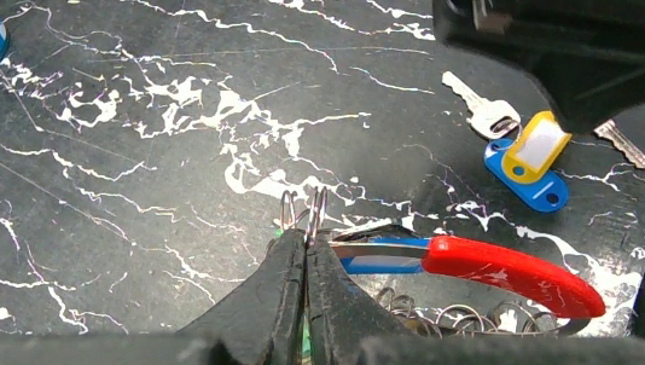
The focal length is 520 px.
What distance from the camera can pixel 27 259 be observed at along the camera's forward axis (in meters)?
0.294

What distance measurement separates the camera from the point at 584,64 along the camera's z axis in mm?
196

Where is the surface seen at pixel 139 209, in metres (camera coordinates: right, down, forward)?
(-0.105, 0.016, 0.298)

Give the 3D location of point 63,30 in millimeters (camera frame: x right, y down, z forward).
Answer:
(-191, -112, 378)

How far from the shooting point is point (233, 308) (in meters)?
0.088

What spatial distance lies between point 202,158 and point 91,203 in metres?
0.071

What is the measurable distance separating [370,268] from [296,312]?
6.9 centimetres

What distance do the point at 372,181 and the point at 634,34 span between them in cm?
14.6

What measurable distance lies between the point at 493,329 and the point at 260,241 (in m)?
0.123

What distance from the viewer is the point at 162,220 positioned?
0.293 metres

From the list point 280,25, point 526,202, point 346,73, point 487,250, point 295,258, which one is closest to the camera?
point 295,258

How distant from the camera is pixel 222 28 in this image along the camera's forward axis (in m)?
0.355

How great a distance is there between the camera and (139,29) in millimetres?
367

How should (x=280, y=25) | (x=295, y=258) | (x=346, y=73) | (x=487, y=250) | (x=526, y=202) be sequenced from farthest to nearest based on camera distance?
(x=280, y=25)
(x=346, y=73)
(x=526, y=202)
(x=487, y=250)
(x=295, y=258)

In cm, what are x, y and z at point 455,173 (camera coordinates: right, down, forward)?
(7.1, -0.5, 28.0)

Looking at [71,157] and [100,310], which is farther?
[71,157]

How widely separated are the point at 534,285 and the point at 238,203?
0.174m

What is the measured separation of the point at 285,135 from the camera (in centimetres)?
30.7

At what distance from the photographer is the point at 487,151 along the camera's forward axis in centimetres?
28.1

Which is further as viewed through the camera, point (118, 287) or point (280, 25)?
point (280, 25)

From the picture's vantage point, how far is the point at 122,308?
0.892 feet

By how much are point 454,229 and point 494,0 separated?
0.463 feet
